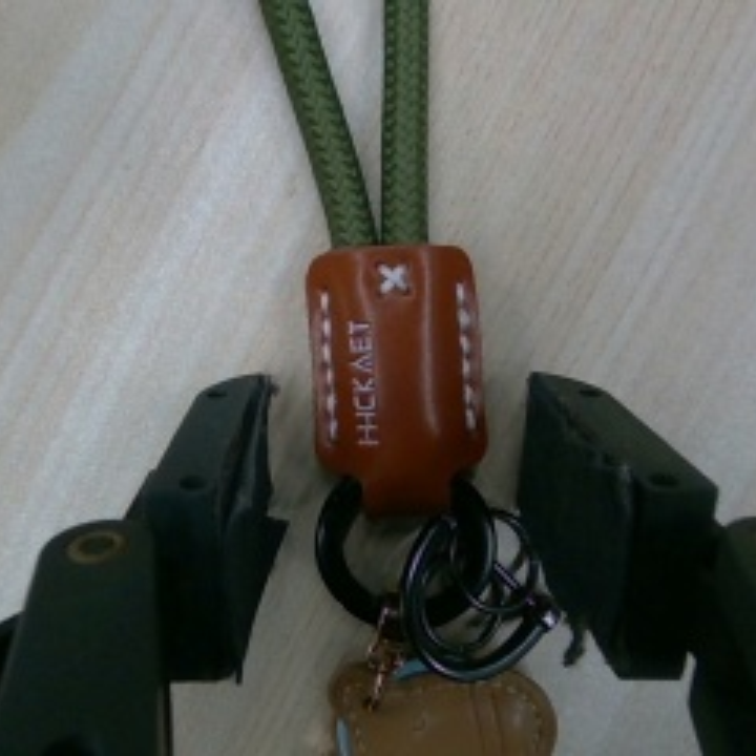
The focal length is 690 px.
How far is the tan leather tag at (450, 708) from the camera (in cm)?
10.7
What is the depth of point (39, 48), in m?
0.10
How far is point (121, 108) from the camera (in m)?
0.11
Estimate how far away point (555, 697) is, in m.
0.11
